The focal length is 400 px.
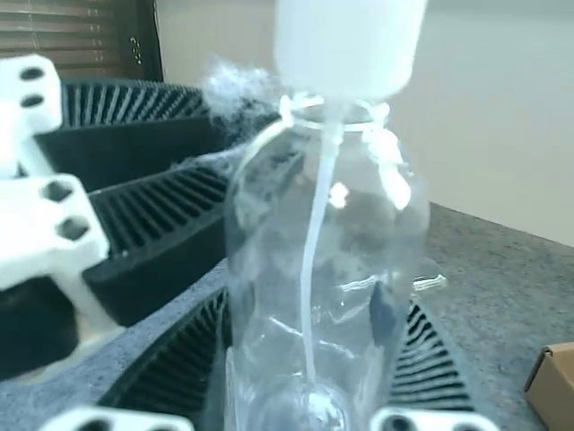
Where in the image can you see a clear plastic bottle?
(323, 270)

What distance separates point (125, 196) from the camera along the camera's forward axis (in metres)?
0.09

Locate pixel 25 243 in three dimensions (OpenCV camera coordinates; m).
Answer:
(-0.045, 0.005, 0.066)

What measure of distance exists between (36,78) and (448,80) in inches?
16.92

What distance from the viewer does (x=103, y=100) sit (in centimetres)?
10.3

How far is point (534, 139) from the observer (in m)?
0.41

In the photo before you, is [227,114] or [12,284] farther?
[227,114]

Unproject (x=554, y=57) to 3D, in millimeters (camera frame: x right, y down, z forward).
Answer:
(239, -148, 376)

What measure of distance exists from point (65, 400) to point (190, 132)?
224 mm

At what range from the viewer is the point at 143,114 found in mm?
104

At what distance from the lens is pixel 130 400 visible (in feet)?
0.25

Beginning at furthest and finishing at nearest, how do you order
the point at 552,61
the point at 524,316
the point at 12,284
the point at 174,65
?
the point at 174,65
the point at 552,61
the point at 524,316
the point at 12,284

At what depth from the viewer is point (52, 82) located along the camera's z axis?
0.10m

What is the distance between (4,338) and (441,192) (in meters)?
0.48

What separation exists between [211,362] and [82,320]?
30 mm

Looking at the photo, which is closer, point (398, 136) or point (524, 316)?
point (524, 316)

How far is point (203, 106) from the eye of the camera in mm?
108

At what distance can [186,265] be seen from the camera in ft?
0.28
